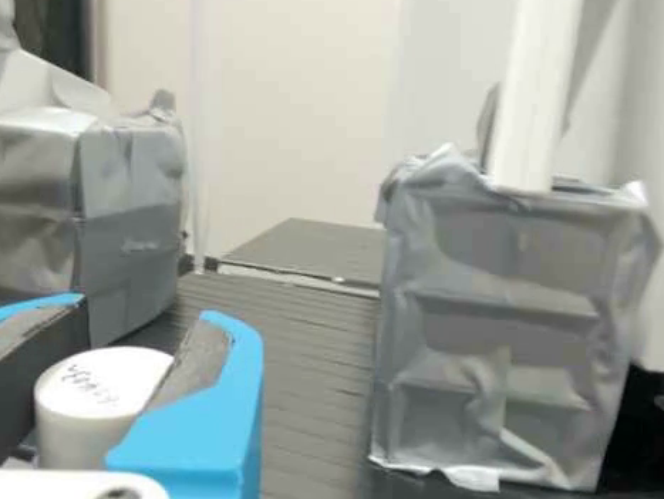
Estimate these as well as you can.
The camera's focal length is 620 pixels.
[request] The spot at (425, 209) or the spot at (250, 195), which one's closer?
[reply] spot at (425, 209)
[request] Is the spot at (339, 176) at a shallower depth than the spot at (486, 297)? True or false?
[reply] false
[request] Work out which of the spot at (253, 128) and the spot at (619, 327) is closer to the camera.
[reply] spot at (619, 327)
